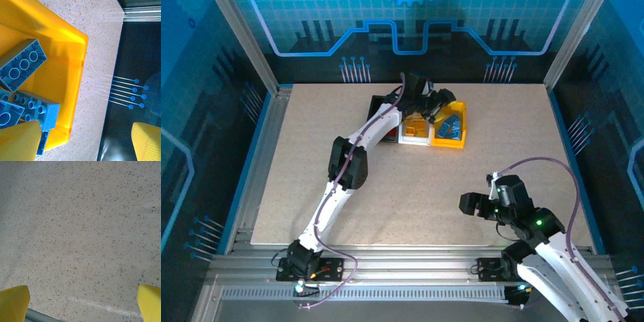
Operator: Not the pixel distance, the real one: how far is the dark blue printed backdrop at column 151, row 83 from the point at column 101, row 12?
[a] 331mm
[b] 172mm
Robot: a
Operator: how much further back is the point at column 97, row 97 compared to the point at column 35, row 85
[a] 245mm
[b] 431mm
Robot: a
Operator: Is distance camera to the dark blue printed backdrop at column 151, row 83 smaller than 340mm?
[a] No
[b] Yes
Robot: a
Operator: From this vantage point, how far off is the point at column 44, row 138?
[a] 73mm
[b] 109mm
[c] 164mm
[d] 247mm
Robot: c
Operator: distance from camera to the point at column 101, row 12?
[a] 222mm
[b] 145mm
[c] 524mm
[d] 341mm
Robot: d
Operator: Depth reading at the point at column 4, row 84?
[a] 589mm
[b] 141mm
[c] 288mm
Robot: b
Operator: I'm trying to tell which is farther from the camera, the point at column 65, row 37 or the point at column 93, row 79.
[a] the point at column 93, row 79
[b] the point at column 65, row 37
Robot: a
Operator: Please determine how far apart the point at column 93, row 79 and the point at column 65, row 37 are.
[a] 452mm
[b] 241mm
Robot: b
